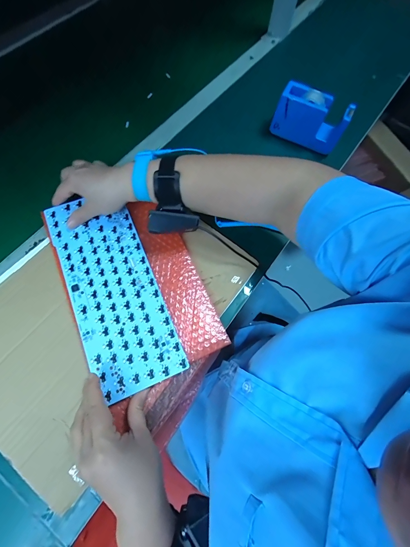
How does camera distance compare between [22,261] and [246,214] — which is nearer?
[246,214]

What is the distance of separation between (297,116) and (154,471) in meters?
0.585

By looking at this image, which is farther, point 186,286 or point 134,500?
point 186,286

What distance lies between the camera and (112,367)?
33.7 centimetres

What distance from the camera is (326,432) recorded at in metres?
0.203

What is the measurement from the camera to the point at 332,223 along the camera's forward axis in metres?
0.270

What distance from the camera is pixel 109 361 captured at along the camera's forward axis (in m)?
0.339

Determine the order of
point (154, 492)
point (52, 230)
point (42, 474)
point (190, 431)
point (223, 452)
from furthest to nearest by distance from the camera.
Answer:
point (190, 431) > point (52, 230) > point (42, 474) > point (154, 492) > point (223, 452)

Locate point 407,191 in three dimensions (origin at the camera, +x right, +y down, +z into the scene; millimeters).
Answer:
(874, -356, 1116)

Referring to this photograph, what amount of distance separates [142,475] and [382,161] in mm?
1499

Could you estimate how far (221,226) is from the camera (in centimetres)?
44.0

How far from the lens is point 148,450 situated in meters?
0.296

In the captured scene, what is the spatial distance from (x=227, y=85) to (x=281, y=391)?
63.1 centimetres

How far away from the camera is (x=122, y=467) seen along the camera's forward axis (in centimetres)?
26.3

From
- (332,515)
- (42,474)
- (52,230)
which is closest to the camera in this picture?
(332,515)

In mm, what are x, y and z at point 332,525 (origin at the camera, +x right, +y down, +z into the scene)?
(77, 153, 157)

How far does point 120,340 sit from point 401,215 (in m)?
0.348

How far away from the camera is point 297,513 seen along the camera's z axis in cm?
18.2

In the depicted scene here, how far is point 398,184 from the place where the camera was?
121.8 centimetres

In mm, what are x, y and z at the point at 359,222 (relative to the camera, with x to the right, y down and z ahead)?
(152, -51, 254)

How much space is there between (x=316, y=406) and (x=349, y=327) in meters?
0.075

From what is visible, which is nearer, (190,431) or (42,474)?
(42,474)

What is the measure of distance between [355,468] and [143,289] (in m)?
0.299
